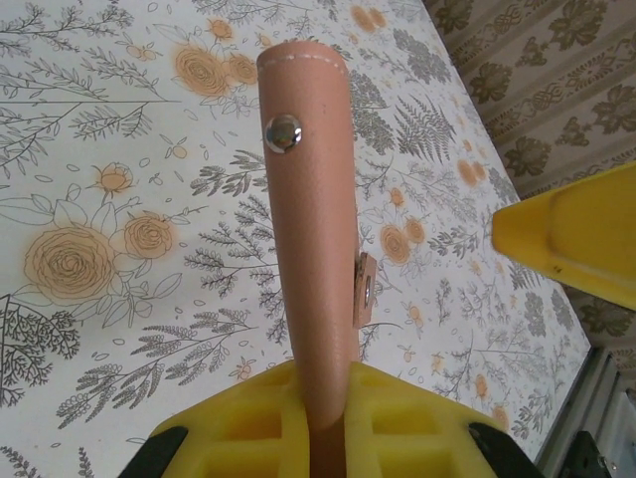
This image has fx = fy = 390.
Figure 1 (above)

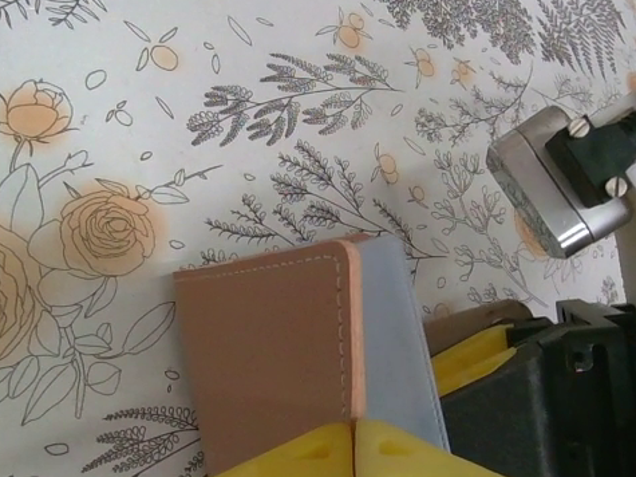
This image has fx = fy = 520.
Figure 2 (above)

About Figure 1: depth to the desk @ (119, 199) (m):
0.222
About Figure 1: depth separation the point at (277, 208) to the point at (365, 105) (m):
0.351
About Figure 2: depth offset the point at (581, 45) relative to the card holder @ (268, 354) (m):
0.247
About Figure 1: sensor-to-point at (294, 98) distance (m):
0.066
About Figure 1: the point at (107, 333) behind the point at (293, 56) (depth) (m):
0.129
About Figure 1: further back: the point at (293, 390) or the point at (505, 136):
point at (505, 136)
